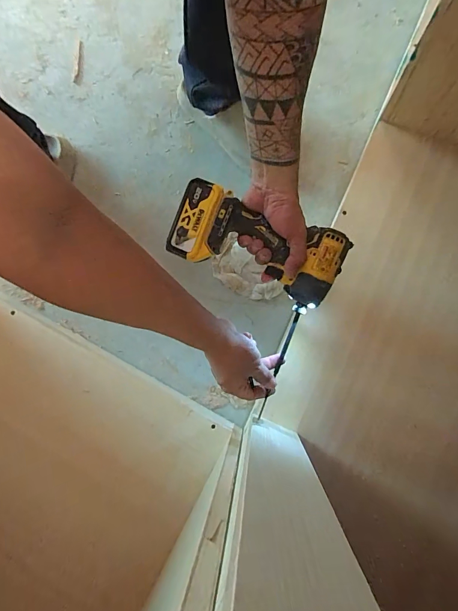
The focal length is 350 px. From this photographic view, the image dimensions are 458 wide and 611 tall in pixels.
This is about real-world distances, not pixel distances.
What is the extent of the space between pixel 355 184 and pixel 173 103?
1.410ft

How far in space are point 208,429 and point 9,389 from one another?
1.228 ft

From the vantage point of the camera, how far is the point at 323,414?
23.39 inches

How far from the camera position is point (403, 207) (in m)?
0.630

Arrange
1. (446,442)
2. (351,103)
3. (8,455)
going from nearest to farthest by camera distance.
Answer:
(446,442) → (8,455) → (351,103)

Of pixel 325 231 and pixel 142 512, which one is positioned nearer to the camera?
pixel 325 231

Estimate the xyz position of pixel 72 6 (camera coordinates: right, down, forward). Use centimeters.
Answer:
(-36.4, -69.6, 82.0)

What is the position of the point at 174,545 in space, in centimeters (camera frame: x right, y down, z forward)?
(-9.0, 39.3, 57.7)

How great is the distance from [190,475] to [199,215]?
42.1cm

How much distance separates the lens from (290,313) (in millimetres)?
688

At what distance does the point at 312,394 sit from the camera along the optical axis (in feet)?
1.974

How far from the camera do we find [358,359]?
0.604 meters

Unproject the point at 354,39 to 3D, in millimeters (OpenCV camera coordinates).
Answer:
(267, -565, 750)

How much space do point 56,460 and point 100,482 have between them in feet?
0.303

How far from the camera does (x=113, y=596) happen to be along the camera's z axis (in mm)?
593

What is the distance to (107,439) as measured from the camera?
625mm

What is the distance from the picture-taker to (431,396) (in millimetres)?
596

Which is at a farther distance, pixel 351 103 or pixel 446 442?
pixel 351 103

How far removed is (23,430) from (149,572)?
32.8 centimetres

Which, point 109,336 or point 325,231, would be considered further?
point 109,336

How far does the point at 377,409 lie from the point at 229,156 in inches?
21.91

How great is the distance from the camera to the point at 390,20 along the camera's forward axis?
2.476ft

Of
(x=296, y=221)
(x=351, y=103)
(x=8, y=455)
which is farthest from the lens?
(x=351, y=103)
